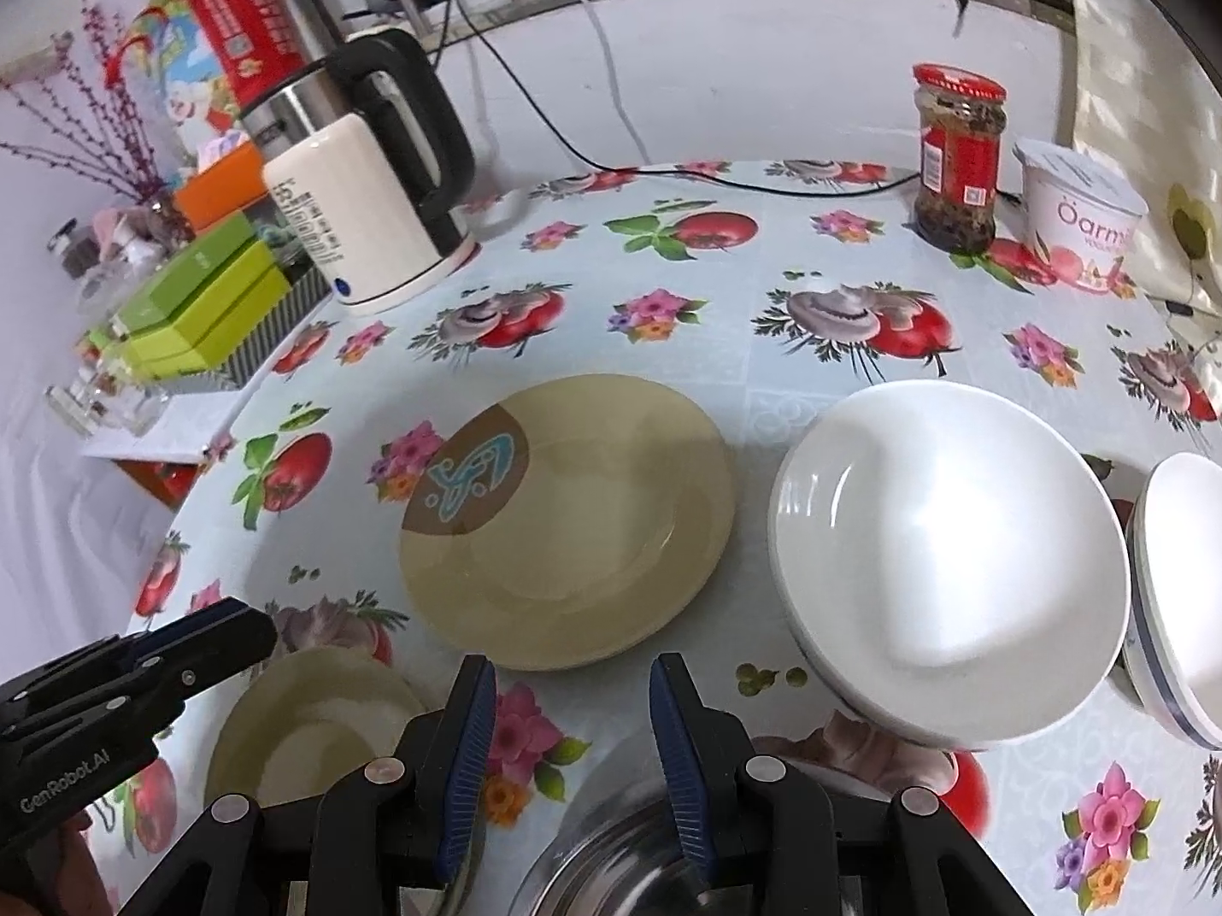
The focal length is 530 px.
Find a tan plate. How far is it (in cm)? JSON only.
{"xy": [575, 513], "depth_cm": 22.9}
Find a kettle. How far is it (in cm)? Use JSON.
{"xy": [361, 138], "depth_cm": 29.9}
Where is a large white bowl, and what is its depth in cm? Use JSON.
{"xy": [950, 563], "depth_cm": 15.8}
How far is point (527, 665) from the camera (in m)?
0.184
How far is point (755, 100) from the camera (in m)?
0.401
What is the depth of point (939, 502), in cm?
14.3
